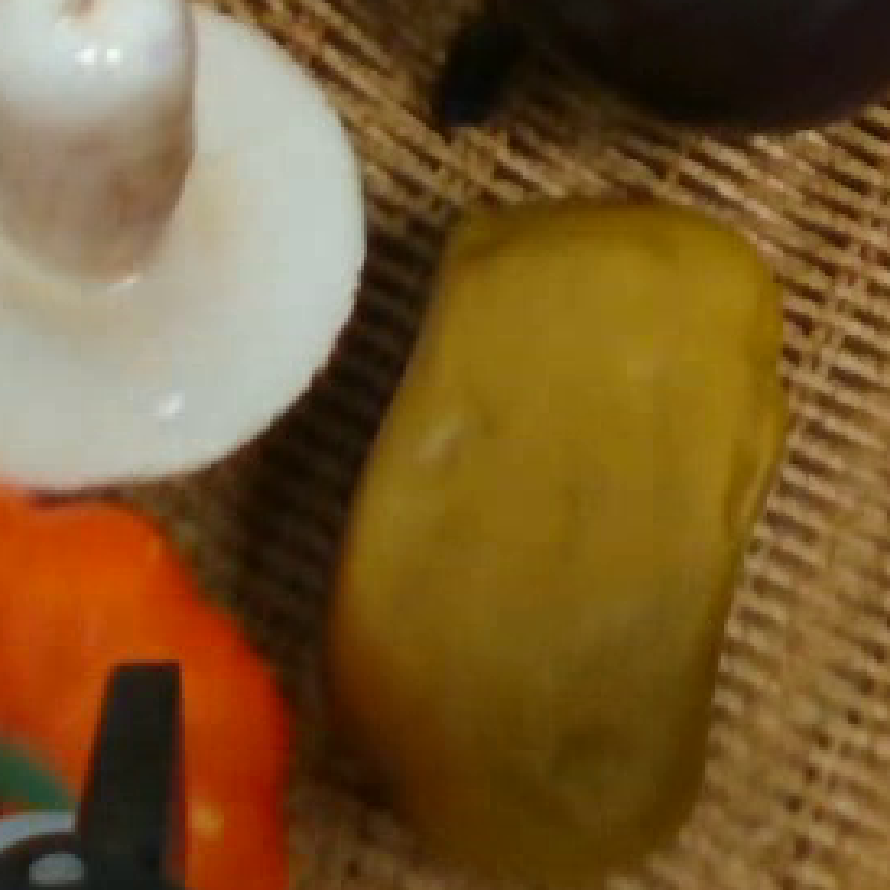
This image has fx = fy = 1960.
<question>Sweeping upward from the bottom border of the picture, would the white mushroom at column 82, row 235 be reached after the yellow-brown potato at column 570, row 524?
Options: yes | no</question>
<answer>yes</answer>
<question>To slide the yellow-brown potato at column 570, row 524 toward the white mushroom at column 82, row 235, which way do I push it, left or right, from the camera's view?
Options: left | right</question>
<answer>left</answer>
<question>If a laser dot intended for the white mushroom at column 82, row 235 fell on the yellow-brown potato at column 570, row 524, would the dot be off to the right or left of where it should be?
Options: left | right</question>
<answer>right</answer>
